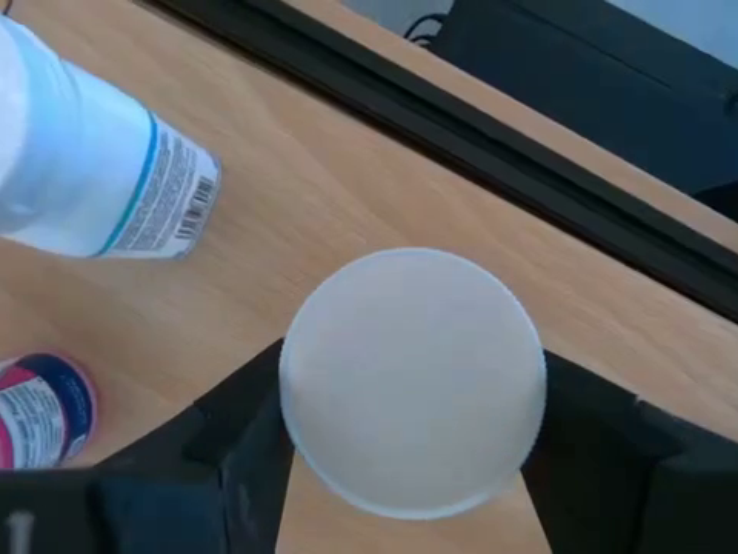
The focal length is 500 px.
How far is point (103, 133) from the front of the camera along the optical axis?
0.092 meters

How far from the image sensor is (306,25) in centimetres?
17.6

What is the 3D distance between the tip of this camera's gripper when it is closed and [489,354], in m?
0.029

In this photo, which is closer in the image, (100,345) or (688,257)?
(100,345)

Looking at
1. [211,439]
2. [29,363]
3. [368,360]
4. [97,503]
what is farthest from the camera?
[29,363]

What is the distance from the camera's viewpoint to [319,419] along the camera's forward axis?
3.30 inches

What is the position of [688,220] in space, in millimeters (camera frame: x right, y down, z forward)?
(118, -21, 188)

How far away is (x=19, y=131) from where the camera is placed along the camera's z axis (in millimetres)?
75

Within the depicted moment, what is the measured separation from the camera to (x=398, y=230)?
0.157m

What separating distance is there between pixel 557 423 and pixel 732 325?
0.118 meters

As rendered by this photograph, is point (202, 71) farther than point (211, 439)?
Yes

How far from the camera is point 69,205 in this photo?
9.1 cm

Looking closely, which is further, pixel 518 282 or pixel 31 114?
pixel 518 282

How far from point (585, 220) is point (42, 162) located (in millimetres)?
165

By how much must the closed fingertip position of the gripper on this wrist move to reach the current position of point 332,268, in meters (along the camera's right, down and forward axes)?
(-0.018, -0.021, 0.048)

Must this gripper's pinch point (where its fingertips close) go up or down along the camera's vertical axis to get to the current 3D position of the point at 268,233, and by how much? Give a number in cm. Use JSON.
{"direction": "up", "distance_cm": 3.2}

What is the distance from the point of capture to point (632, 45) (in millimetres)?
516

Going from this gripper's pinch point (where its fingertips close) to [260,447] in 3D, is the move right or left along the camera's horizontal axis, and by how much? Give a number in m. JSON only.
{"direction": "left", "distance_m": 0.022}

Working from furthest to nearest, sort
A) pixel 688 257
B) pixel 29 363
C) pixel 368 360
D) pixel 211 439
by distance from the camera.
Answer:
pixel 688 257 > pixel 29 363 > pixel 368 360 > pixel 211 439

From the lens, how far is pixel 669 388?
0.524ft

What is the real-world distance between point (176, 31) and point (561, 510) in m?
0.165

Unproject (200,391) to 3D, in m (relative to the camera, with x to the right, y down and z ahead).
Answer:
(-0.054, 0.037, 0.158)

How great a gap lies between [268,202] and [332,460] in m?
0.095

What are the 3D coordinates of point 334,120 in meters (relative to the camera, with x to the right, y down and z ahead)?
(-0.011, -0.049, 0.157)

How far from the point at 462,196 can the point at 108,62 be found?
12.0 centimetres

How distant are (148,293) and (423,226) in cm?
9.0

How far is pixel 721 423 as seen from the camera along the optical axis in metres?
0.161
